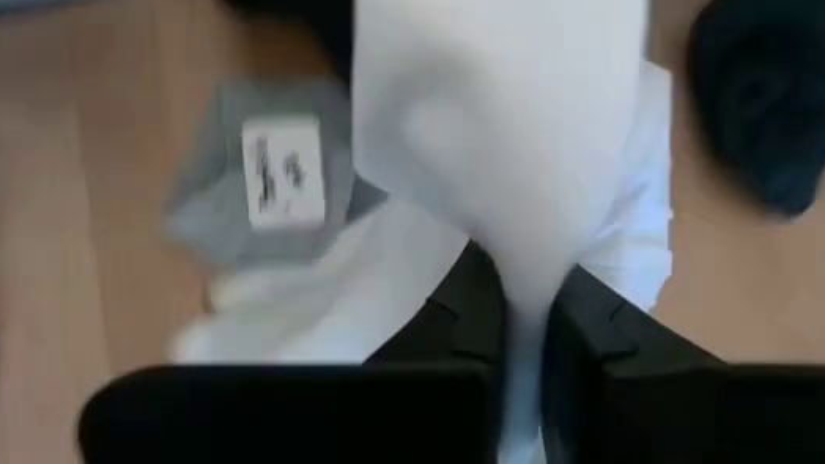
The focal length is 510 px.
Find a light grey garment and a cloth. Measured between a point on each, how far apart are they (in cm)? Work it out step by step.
Light grey garment: pixel (208, 225), depth ~ 28.0 cm
Cloth: pixel (814, 44), depth ~ 29.7 cm
Gap in the image plane ~ 36.2 cm
Depth gap = 29.7 - 28.0 = 1.7 cm
Total distance = sqrt(gap in the image plane**2 + depth gap**2) = sqrt(36.2**2 + 1.7**2) = 36.2 cm
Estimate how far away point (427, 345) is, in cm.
6.2
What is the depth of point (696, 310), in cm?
31.2
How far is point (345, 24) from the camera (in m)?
0.256
